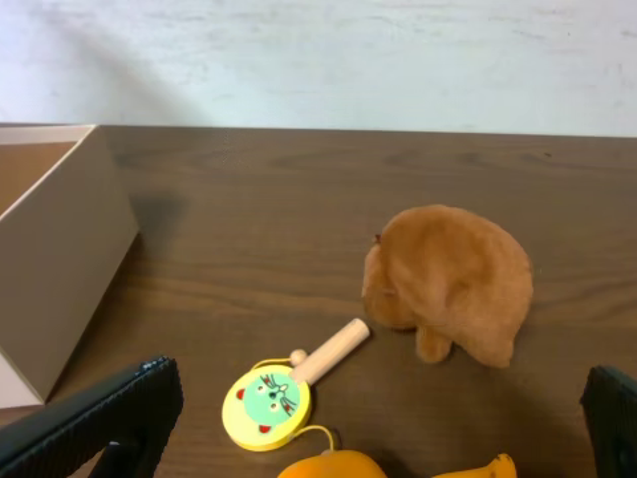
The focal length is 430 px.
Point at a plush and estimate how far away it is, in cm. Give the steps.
Location: (449, 274)
Opposite edges: (363, 277), (531, 292)
Apparent size = √((531 − 363)² + (292 − 277)²) = 169 px
Real size ≈ 10.6 cm
Distance from the camera = focal length × real size / apparent size = 430 × 10.6 / 169 = 27.0 cm
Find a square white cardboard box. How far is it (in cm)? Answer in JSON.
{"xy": [59, 256], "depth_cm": 26.9}
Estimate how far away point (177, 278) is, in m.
0.344
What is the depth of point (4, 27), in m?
0.538
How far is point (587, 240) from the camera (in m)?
0.385
